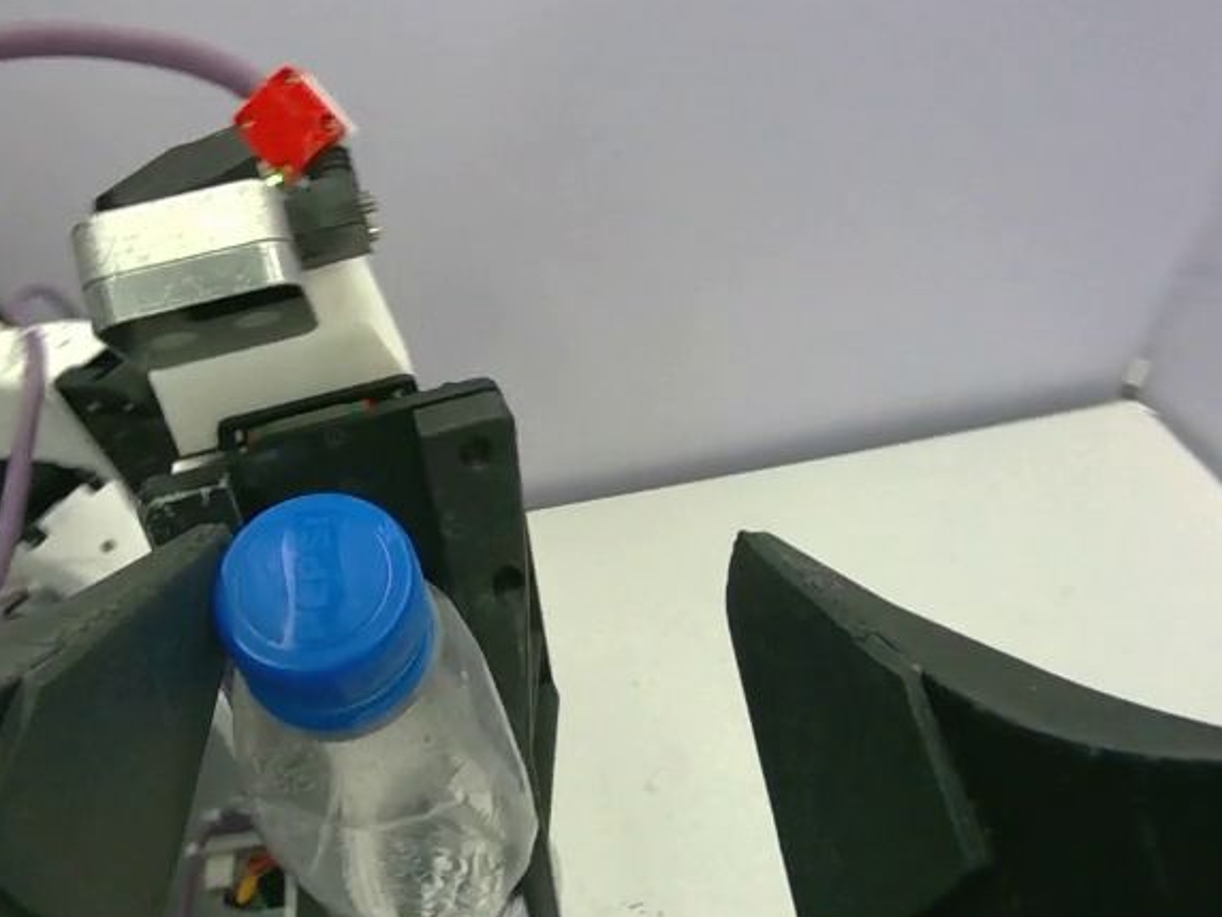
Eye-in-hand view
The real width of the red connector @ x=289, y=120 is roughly 2 centimetres.
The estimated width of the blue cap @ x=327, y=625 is 3 centimetres.
